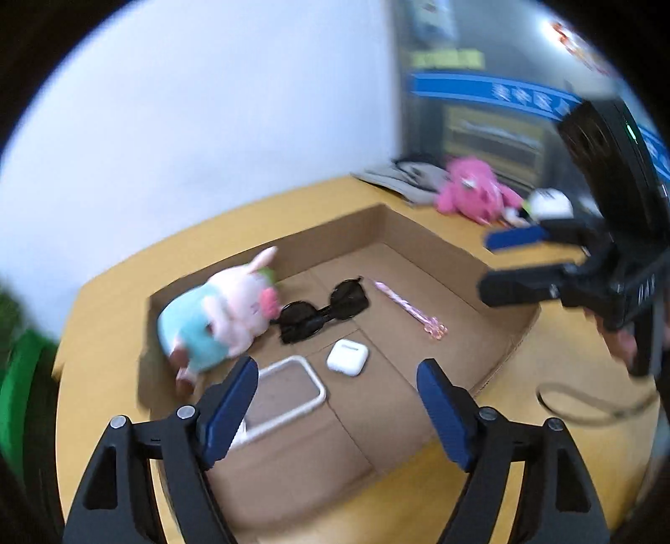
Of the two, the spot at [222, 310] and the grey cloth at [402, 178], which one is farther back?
The grey cloth
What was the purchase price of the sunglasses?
The photo cannot show this.
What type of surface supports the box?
A light wood-coloured tabletop.
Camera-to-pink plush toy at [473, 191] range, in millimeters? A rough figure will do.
485 millimeters
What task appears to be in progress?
Grippers appear to be positioned to pick up or sort small items in an open box.
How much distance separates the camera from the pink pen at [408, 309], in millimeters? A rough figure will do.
336 millimeters
